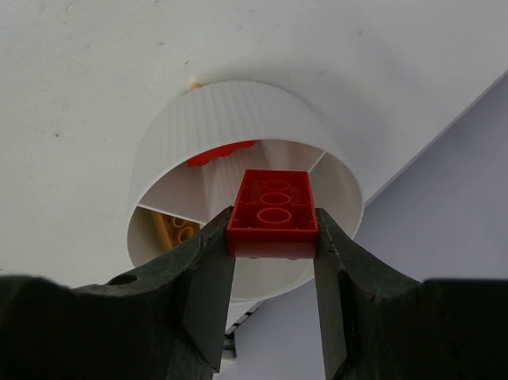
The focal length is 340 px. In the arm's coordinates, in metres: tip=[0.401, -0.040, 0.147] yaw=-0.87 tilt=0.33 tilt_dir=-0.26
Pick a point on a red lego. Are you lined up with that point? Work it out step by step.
Red lego: pixel (273, 223)
Spot straight below the gripper: (266, 188)
Error right in the picture ~ -0.004 m
Error up in the picture ~ 0.018 m, ignoring height (the point only appears below the landing spot because of the viewpoint)
Picture right, in the arm's axes = (cos(yaw), sin(yaw)) = (cos(-0.87), sin(-0.87)) = (0.645, -0.764)
Picture up, in the arm's axes = (-sin(yaw), cos(yaw)) = (0.764, 0.645)
Move = error right * picture right + error up * picture up = -0.004 * (0.645, -0.764) + 0.018 * (0.764, 0.645) = (0.011, 0.015) m
Target = tip + move = (0.401, -0.040) + (0.011, 0.015) = (0.412, -0.025) m
Length of the move = sqrt(0.011**2 + 0.015**2) = 0.019 m
Lined up (within 0.02 m)? 0.019 < 0.02, so yes
